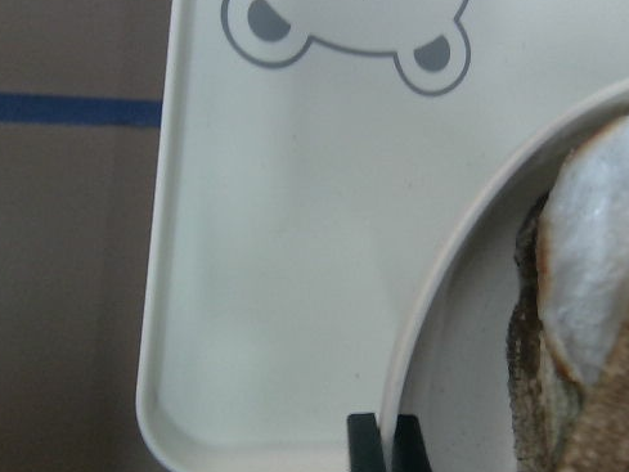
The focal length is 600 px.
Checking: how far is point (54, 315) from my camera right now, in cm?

21.6 cm.

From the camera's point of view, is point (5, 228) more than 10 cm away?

Yes.

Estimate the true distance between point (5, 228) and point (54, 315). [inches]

1.4 in.

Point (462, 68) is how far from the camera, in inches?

9.7 in.

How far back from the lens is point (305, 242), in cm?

23.7 cm.

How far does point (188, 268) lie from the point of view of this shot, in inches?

8.9 in.

